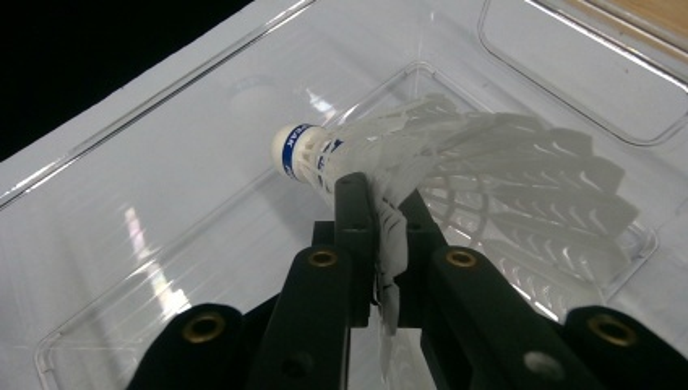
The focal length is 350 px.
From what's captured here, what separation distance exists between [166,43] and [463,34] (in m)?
0.21

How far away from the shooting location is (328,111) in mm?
209

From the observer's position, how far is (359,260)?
8.2cm

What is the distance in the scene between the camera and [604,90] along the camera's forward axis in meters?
0.19

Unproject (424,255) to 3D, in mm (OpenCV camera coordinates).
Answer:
(18, 14, 80)

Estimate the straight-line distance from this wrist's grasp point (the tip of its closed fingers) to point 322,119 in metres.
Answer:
0.11

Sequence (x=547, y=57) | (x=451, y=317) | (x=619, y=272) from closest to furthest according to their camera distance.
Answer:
1. (x=451, y=317)
2. (x=619, y=272)
3. (x=547, y=57)

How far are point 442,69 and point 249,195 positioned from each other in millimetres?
136

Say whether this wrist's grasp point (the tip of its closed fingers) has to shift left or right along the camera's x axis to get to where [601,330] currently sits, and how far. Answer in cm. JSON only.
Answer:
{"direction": "right", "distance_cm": 3.2}

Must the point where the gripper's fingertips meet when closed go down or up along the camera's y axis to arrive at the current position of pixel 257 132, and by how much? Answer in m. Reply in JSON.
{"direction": "up", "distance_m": 0.043}

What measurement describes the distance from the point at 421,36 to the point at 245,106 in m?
0.12

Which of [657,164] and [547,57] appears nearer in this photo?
[657,164]

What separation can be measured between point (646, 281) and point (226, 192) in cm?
20.4

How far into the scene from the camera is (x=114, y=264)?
7.27 inches

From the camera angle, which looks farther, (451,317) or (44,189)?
(44,189)

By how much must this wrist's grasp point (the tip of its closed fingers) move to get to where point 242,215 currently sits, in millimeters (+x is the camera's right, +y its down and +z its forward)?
(-62, 4, 75)

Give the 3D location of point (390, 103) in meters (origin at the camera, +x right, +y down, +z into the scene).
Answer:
(0.027, -0.053, 0.206)

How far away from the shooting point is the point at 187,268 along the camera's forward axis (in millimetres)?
178

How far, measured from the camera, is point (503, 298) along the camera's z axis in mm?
61

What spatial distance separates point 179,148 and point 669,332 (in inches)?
10.04

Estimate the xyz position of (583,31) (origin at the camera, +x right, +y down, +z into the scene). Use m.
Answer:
(0.144, -0.098, 0.211)

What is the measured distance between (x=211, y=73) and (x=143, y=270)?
13.1 cm

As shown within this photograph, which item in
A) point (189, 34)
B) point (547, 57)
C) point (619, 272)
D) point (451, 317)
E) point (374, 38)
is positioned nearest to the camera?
point (451, 317)

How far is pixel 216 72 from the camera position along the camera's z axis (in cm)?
23.4

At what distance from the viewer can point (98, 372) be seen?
0.534ft

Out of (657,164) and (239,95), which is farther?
(239,95)

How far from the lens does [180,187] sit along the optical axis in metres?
0.20
